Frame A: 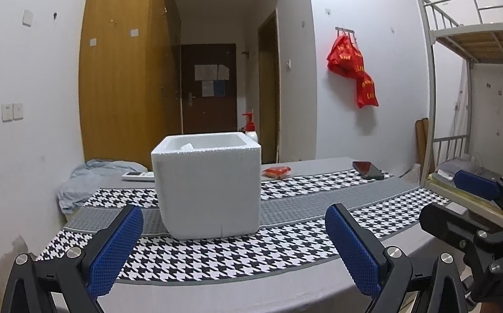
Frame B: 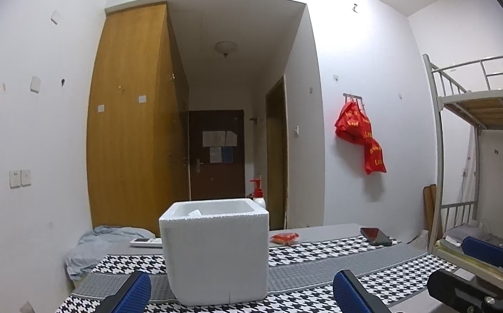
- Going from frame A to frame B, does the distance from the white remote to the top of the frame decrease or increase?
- Increase.
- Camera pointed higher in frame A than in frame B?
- No.
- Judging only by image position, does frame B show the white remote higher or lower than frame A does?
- Lower.
